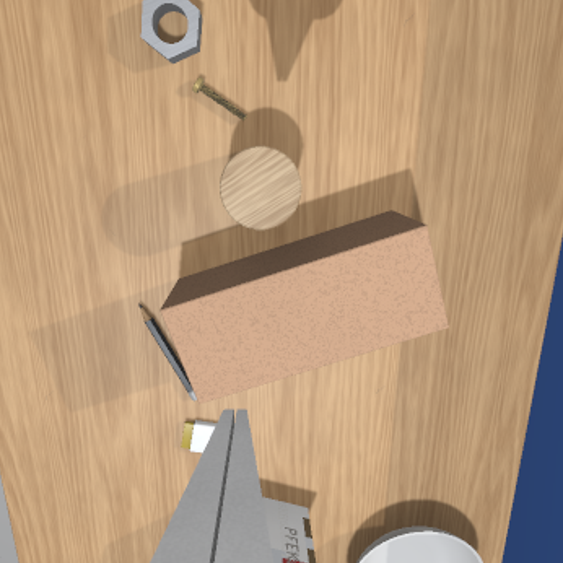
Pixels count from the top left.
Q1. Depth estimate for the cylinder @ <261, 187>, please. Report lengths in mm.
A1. The cylinder @ <261, 187> sits about 316mm away.

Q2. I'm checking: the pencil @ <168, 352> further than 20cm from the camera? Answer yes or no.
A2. Yes.

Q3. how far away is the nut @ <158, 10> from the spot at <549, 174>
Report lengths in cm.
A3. That's roughly 33cm.

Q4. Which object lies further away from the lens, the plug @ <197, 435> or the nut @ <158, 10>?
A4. The plug, by depth.

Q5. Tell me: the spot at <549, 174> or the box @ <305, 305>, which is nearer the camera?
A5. The box @ <305, 305> is the nearer one.

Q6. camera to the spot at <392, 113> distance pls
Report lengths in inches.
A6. Around 15in.

